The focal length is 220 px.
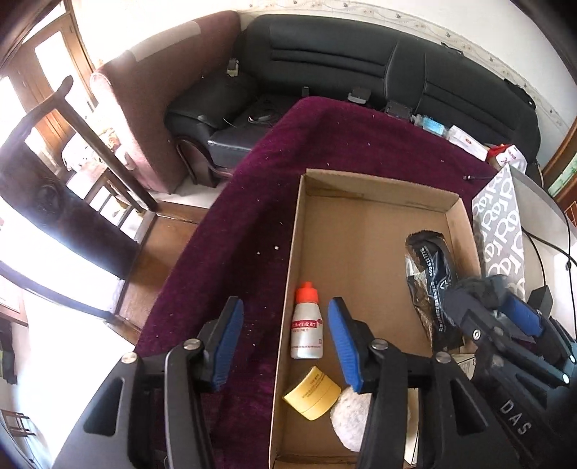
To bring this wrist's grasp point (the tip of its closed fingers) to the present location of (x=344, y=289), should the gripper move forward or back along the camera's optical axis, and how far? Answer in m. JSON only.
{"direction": "forward", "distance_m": 0.080}

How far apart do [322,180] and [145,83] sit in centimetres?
98.1

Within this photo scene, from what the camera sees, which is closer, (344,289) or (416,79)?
(344,289)

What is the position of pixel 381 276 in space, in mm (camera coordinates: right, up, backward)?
(99, -33, -213)

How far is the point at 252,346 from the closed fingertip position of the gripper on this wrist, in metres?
0.091

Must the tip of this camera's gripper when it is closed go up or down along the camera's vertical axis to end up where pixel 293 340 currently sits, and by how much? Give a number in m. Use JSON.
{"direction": "down", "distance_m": 0.043}

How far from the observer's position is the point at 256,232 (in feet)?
0.775

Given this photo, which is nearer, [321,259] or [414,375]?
[414,375]

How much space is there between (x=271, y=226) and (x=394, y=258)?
139mm

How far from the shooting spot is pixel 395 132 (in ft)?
1.042

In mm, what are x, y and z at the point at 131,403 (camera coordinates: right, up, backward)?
(-46, -48, -42)

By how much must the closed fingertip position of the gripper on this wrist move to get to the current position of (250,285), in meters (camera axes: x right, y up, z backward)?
(-0.035, -0.005, -0.084)

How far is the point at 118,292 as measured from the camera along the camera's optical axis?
49.0 cm

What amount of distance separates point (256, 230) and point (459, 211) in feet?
0.811

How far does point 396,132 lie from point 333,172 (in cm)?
20.7

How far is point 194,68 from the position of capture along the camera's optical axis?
0.806 metres

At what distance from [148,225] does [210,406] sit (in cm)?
57.6

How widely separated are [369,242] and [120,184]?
123.9 centimetres

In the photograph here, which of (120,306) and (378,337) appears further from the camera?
(120,306)

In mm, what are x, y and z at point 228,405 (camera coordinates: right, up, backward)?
(-55, -153, -166)

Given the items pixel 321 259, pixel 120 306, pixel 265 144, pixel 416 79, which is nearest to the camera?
pixel 321 259

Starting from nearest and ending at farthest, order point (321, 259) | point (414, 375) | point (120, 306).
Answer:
point (414, 375) → point (321, 259) → point (120, 306)

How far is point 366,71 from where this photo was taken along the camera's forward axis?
2.565ft

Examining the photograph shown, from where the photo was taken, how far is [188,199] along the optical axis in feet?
4.026

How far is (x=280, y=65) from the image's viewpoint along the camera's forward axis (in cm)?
89.8

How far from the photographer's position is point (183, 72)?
76.5 cm

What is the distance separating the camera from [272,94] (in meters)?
1.003
